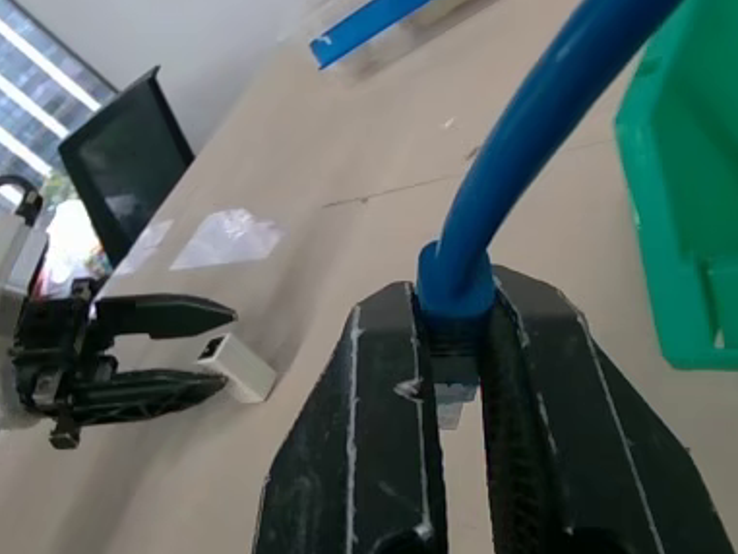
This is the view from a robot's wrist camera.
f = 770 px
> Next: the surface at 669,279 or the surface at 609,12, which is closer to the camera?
The surface at 609,12.
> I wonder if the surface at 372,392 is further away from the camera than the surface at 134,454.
no
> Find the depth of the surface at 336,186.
Roughly 47.2 cm.
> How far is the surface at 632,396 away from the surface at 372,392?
About 2.4 cm.
